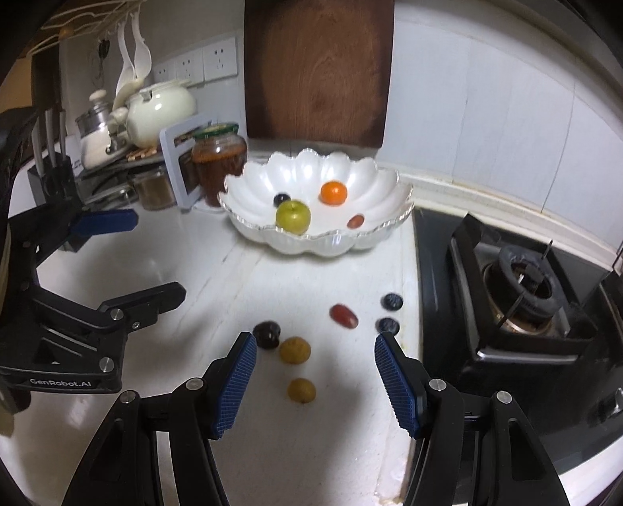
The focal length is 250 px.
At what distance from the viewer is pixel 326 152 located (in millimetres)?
462

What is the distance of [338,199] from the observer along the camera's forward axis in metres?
0.39

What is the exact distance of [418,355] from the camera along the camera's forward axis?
0.681 ft

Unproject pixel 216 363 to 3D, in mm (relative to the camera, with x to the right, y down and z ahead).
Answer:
(-38, 44, 85)

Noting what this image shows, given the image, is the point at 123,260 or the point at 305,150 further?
the point at 305,150

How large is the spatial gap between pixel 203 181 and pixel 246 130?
16.8 cm

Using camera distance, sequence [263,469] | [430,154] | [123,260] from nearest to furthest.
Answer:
[263,469], [123,260], [430,154]

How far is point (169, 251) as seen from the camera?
0.34 meters

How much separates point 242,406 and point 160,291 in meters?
0.13

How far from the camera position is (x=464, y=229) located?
0.29 metres

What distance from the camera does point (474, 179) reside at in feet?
1.31

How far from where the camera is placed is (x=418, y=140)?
39.5 cm

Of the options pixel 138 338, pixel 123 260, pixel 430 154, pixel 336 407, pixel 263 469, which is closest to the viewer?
pixel 263 469

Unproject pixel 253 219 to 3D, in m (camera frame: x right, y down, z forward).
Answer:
(-0.087, -0.051, 0.360)

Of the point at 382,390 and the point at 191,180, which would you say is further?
the point at 191,180

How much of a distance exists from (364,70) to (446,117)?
0.552 feet

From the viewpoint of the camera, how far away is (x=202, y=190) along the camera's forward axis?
1.479 ft

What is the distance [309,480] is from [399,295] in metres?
0.21

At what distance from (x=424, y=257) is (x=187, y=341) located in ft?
1.02

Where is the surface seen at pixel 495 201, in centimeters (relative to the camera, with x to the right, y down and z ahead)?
(37.7, -11.4, 39.4)

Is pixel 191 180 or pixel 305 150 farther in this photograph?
pixel 305 150

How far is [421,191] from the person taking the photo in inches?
17.43
